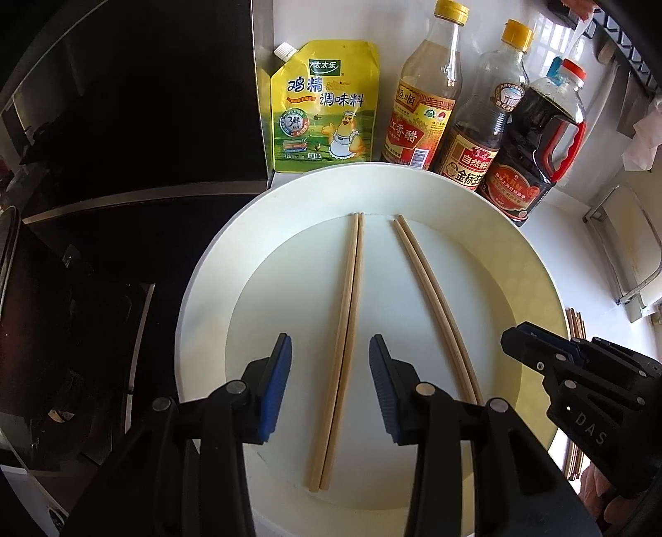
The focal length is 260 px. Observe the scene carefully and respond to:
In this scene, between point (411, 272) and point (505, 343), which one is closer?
point (505, 343)

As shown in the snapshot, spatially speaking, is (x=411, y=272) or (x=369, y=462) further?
(x=411, y=272)

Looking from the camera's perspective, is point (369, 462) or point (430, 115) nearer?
point (369, 462)

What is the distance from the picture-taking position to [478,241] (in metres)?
0.220

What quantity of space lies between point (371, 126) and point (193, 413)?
12.49 inches

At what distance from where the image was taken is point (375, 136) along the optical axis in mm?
282

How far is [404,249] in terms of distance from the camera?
0.745 feet

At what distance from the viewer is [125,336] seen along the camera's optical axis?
18.9cm

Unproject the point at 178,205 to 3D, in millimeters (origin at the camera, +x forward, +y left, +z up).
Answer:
(272, 194, 91)

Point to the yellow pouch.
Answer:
(326,107)

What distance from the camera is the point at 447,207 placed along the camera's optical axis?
218 millimetres

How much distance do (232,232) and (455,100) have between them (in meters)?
0.248

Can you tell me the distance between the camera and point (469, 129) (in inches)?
8.44

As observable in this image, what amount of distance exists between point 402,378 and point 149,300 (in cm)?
24.8

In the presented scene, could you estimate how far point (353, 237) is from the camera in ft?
0.732

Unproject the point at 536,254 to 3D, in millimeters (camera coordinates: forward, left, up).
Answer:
(169, -182, 20)

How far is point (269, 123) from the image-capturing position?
0.814 ft

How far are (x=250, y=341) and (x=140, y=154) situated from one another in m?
0.272
